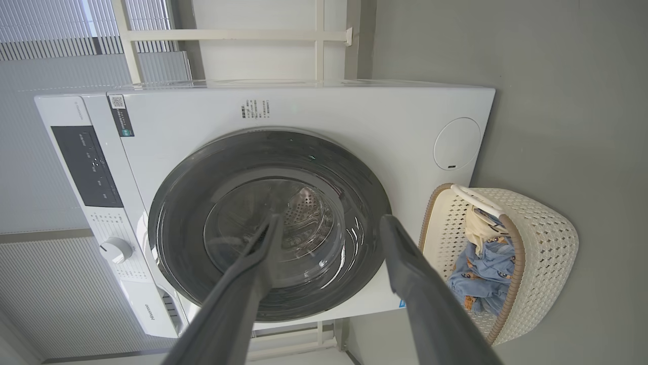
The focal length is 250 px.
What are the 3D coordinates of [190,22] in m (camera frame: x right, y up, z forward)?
(-0.549, 0.651, 1.027)

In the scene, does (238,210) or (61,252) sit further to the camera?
(61,252)

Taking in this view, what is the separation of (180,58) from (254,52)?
31.0 cm

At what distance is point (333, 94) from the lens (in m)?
0.41

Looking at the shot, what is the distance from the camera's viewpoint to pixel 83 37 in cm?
100.6

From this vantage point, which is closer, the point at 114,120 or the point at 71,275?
the point at 114,120

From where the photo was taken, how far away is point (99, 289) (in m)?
1.35

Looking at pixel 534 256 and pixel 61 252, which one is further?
pixel 61 252

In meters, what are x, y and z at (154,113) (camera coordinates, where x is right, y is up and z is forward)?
(-0.258, 0.101, 0.382)

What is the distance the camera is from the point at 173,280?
1.614 feet

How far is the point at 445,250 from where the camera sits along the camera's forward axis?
553mm

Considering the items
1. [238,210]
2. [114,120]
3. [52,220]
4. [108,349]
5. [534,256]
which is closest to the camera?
[534,256]

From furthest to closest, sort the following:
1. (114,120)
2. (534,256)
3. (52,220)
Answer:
(52,220) > (114,120) > (534,256)

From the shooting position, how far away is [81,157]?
403 millimetres

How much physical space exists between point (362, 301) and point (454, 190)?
384 mm

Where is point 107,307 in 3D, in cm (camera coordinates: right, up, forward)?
(-124.8, -73.9, 140.6)

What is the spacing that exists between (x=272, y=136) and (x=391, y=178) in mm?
250

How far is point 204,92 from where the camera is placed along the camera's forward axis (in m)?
0.38

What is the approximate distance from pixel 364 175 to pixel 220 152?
0.24 m

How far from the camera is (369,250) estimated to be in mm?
528

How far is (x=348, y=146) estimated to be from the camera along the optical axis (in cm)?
45.8

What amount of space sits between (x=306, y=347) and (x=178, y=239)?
1.54 metres

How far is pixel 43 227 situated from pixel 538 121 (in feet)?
6.13
